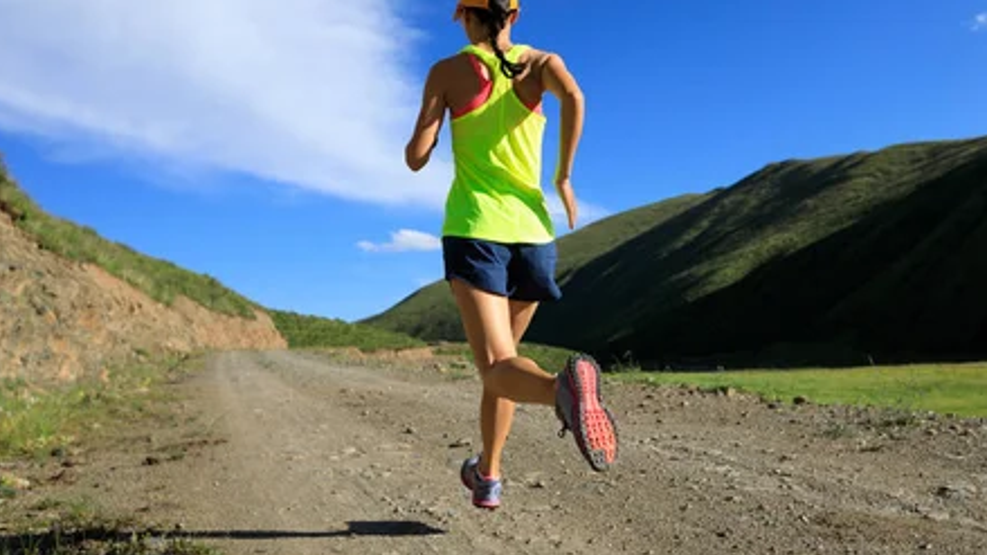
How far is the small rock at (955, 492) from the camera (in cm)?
462.9
